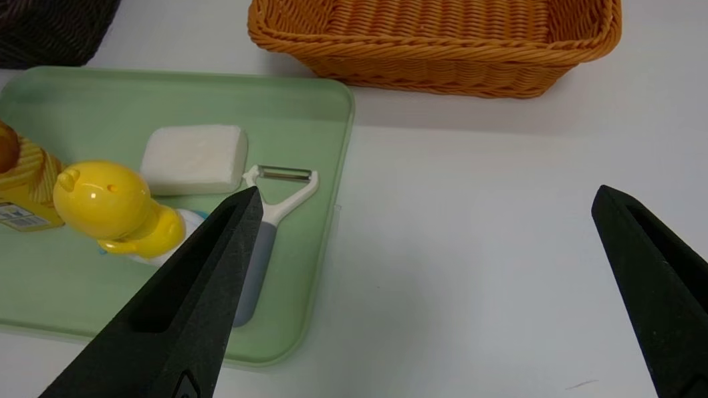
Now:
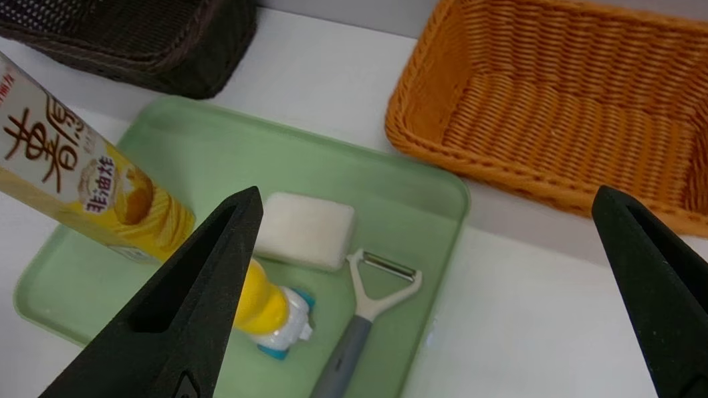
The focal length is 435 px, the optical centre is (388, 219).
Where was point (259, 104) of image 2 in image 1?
[134, 60]
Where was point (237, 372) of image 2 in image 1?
hidden
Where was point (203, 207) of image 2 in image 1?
[87, 166]
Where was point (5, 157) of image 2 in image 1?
out of view
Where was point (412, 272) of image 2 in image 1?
[308, 174]
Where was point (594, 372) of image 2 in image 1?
[493, 222]
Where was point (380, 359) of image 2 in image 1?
[290, 259]
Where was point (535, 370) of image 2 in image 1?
[439, 233]
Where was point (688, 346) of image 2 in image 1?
on the gripper
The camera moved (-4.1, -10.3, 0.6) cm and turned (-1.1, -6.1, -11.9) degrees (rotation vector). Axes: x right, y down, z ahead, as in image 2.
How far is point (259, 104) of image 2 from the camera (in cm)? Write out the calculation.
In image 1: (134, 60)
Lens distortion: small
With the camera's turn undone = (134, 60) rotated by (1.1, 6.1, 11.9) degrees = (227, 16)
Parallax in y = 16 - 104 = -88 px
Pixels from centre = 16 - 219 = -203 px
Depth = (focal length * move down - pixels from centre * move ahead) / parallax = (435 * (-10.3) - (-203) * 0.6) / (-88) = (-4480.5 - (-121.8)) / (-88) = -4358.7 / (-88) = 49.5 cm
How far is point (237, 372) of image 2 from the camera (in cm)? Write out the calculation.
In image 1: hidden, so can't triangulate
Depth ≈ 36.4 cm
